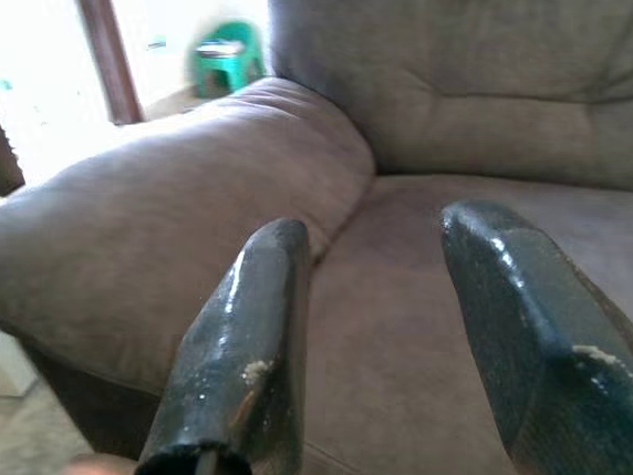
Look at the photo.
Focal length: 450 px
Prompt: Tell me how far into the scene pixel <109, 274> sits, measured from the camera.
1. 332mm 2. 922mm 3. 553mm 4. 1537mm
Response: 1. 332mm

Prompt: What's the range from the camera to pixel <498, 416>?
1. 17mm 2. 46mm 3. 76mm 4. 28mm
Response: 3. 76mm

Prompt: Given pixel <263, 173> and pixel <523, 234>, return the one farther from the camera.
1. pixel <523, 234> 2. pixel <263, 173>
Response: 2. pixel <263, 173>

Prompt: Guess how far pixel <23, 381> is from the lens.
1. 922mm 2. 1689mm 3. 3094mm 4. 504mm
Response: 1. 922mm

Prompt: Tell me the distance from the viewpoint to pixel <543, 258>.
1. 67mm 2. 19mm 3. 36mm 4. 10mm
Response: 1. 67mm

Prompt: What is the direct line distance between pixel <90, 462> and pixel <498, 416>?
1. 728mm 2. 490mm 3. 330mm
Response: 2. 490mm

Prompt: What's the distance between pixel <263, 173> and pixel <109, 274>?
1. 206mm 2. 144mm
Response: 1. 206mm

